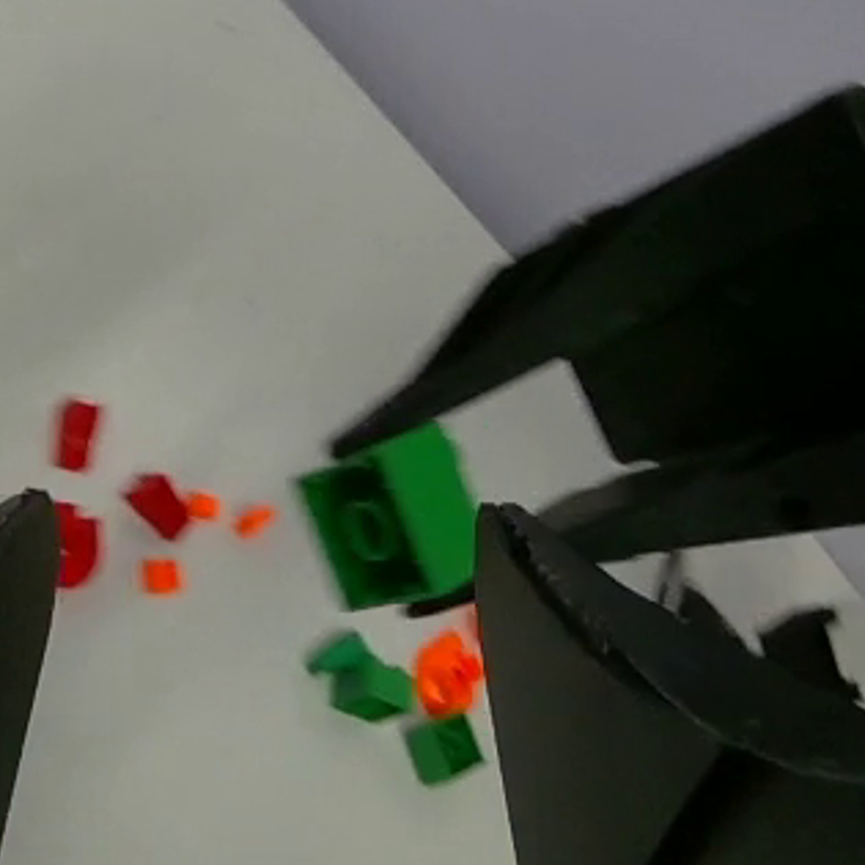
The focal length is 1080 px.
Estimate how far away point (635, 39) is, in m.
0.781
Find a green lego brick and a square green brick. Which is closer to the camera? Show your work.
Green lego brick: at (391, 509), depth ≈ 22.0 cm
Square green brick: at (372, 693), depth ≈ 54.7 cm
Depths: 22.0 < 54.7
Answer: green lego brick
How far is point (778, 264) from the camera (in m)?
0.221
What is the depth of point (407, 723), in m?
0.590
